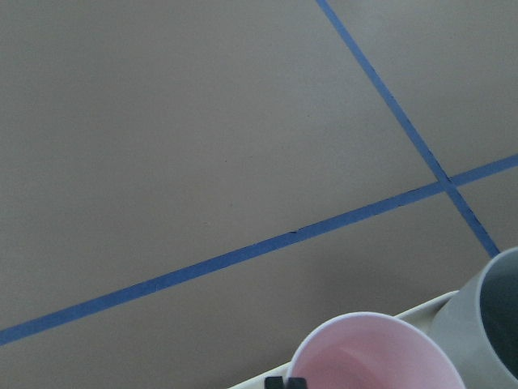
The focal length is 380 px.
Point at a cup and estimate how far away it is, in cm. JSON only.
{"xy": [360, 350], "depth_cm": 20.6}
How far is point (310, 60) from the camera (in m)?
0.373
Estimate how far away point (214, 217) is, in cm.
29.0
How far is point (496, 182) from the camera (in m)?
0.308
